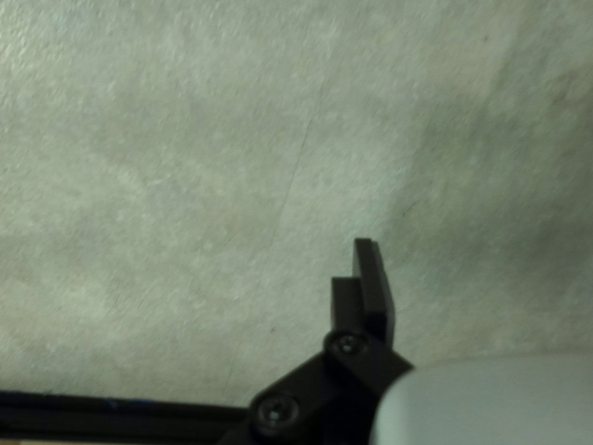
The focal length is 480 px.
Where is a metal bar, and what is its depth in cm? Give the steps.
Pixel: (38, 417)
Opposite edges: (67, 441), (70, 396)
Span in pixels = sqrt((70 - 67)^2 + (441 - 396)^2) = 45 px
True span: about 2.5 cm
Depth = focal length * true span / span in pixels = 480 * 2.5 / 45 = 26.7 cm
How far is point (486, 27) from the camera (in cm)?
21.9
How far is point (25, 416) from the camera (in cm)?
27.0
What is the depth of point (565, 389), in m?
0.075
